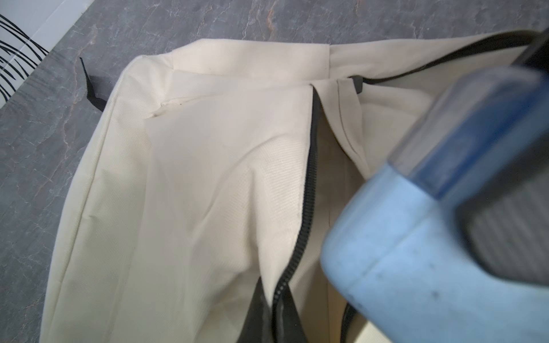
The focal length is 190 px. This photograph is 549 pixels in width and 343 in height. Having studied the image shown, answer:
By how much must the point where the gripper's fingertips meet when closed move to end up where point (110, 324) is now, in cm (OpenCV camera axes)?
(-13.0, 6.3, 5.7)

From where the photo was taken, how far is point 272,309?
7.2cm

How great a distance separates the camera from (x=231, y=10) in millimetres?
267

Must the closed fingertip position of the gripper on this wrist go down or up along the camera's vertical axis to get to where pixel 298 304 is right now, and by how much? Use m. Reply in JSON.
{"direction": "down", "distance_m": 0.050}

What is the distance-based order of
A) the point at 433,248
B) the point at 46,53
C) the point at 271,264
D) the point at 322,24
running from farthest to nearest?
1. the point at 46,53
2. the point at 322,24
3. the point at 271,264
4. the point at 433,248

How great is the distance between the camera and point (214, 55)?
0.20 meters

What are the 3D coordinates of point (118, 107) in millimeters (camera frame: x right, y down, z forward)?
(-145, -58, 181)

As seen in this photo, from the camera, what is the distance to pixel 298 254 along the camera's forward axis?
84 millimetres

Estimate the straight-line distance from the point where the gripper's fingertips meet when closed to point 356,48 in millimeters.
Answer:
213

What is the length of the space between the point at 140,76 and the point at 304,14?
20.7cm

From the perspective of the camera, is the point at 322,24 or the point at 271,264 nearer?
the point at 271,264

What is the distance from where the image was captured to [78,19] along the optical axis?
0.32m

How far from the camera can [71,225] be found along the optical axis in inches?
6.21

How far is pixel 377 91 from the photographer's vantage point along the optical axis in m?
0.17

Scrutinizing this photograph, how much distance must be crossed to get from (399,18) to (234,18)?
0.679 ft

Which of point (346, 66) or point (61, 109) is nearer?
point (346, 66)

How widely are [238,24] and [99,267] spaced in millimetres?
299

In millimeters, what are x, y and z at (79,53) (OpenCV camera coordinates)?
(-307, -178, 304)

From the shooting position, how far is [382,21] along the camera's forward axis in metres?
0.23

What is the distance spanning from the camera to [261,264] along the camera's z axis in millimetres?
87

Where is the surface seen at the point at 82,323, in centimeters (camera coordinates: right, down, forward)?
(-14.6, 10.7, 14.6)

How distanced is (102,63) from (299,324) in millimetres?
406

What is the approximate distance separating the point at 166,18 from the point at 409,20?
32.6 cm

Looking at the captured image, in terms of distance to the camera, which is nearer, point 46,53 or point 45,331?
point 45,331

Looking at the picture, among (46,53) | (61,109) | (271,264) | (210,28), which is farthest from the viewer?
(46,53)

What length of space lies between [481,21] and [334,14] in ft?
0.51

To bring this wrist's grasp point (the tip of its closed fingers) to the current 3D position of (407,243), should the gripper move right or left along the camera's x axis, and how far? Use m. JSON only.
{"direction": "right", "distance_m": 0.039}
